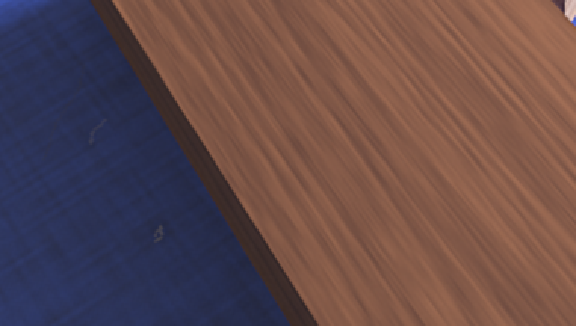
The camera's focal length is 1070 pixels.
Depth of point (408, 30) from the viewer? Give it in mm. Roughly 181 mm.
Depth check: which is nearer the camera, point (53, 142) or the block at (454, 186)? The block at (454, 186).
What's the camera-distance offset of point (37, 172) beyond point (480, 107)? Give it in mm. Roughly 60 mm.
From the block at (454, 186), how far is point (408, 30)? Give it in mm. Roughly 33 mm.
